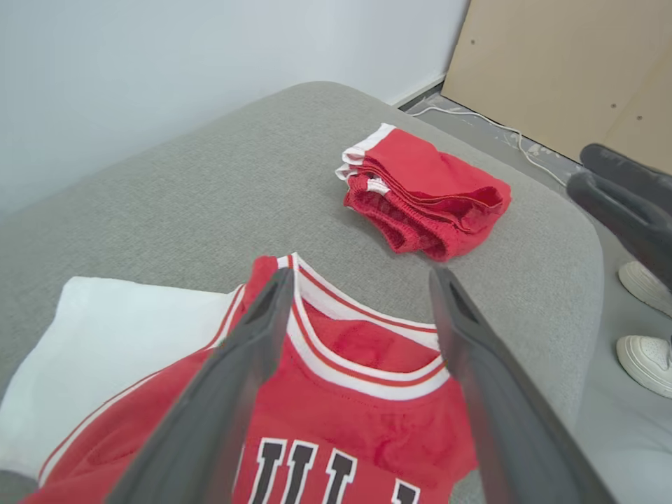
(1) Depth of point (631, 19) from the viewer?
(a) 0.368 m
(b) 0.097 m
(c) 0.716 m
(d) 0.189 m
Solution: (c) 0.716 m
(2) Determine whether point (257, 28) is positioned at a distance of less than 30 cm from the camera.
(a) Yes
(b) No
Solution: (b) No
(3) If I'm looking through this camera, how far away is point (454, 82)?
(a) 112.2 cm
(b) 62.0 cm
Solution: (a) 112.2 cm
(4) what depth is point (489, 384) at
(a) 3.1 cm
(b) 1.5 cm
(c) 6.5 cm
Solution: (c) 6.5 cm
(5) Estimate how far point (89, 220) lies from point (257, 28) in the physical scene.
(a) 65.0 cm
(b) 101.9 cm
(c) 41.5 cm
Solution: (c) 41.5 cm
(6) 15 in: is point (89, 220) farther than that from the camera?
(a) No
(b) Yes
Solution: (a) No
